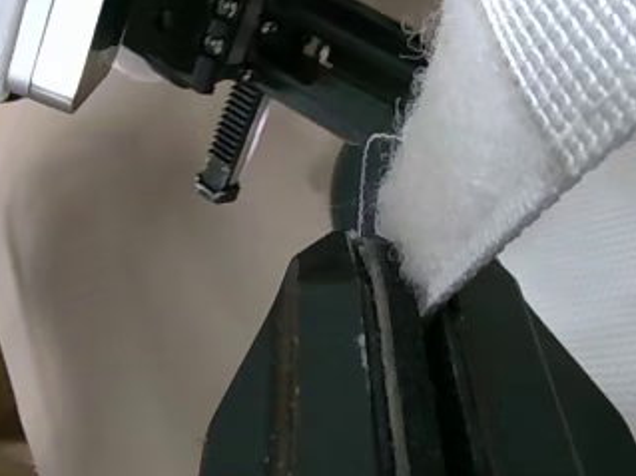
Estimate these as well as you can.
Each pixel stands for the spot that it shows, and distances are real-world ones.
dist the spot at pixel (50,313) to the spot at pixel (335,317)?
314 mm
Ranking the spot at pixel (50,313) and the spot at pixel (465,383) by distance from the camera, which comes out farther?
It's the spot at pixel (50,313).
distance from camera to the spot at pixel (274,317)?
That's 71 mm.
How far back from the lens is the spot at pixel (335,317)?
It's about 69 mm away.
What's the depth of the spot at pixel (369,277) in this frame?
74 mm.
